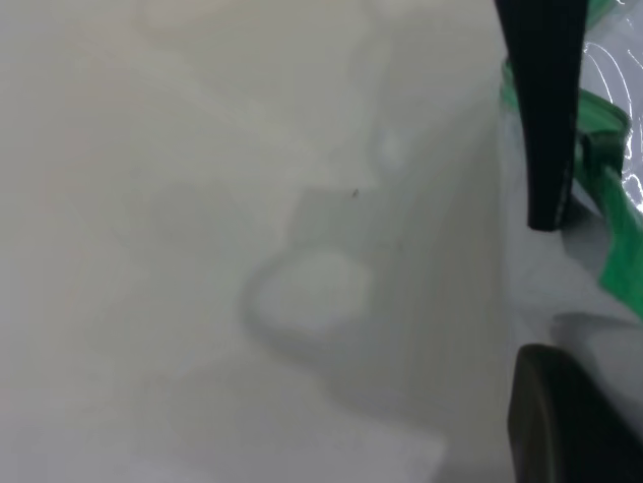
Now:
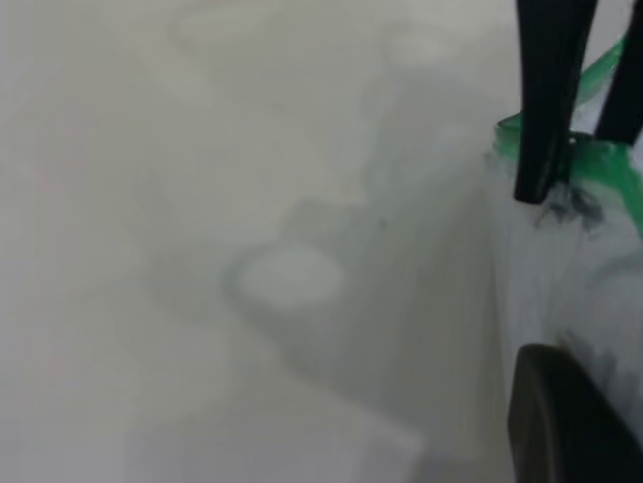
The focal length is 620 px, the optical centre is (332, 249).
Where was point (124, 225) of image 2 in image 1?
[66, 238]
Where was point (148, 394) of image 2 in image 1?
[115, 427]
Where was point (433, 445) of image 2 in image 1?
[428, 443]
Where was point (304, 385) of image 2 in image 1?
[282, 395]
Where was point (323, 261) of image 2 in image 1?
[288, 250]
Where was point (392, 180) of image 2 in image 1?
[354, 145]
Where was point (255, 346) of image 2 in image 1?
[224, 357]
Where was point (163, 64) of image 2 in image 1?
[86, 44]
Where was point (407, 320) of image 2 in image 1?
[387, 305]
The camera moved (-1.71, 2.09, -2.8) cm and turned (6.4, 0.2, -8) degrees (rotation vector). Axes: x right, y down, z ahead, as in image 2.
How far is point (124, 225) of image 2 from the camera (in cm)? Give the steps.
Match in image 1: (66, 238)
Lens distortion: small
Without the rotation = (66, 238) rotated by (-6.4, -0.2, 8) degrees = (62, 270)
Disparity in x = 62 - 124 = -62 px
Pixels from centre = 62 - 332 = -270 px
Depth = (focal length * move right - pixels from centre * move ahead) / disparity = (620 * (-1.71) - (-270) * (-2.8)) / (-62) = (-1060.2 - 756) / (-62) = -1816.2 / (-62) = 29.3 cm
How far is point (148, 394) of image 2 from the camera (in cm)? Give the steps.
Match in image 1: (115, 427)
Lens distortion: small
Without the rotation = (115, 427) rotated by (-6.4, -0.2, 8) degrees = (76, 471)
Disparity in y = 471 - 394 = 77 px
Pixels from centre = 471 - 249 = 222 px
Depth = (focal length * move down - pixels from centre * move ahead) / disparity = (620 * 2.09 - 222 * (-2.8)) / 77 = (1295.8 - (-621.6)) / 77 = 1917.4 / 77 = 24.9 cm
